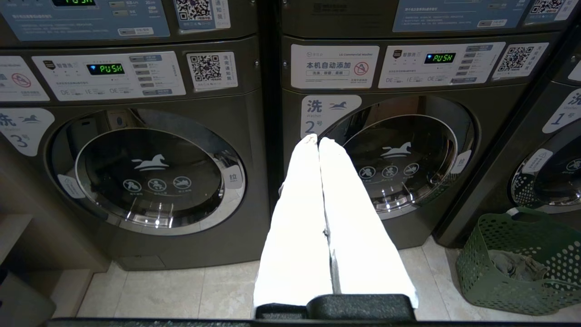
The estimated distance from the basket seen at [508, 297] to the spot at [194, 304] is 120.2 cm.
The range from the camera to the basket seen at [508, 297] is 109.3 cm.
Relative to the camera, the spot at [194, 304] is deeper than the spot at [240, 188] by 24.5 cm.
